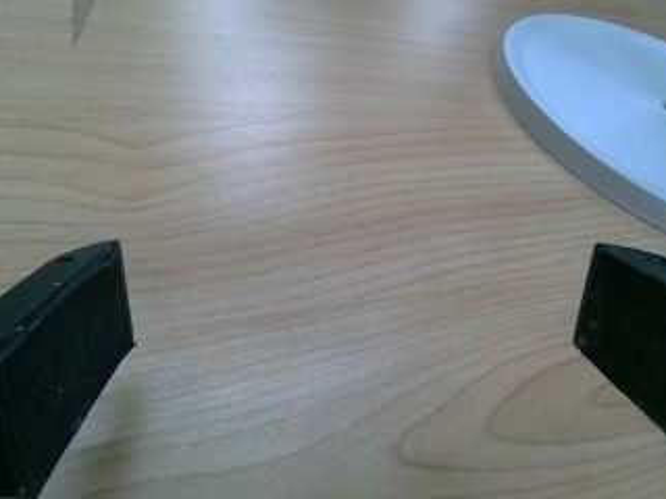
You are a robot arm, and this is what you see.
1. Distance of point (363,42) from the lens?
9.6 inches
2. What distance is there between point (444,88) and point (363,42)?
2.0 inches
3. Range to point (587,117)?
9.2 inches
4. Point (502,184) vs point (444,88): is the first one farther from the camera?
no
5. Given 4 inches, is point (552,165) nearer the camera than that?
no
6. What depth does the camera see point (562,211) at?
7.6 inches
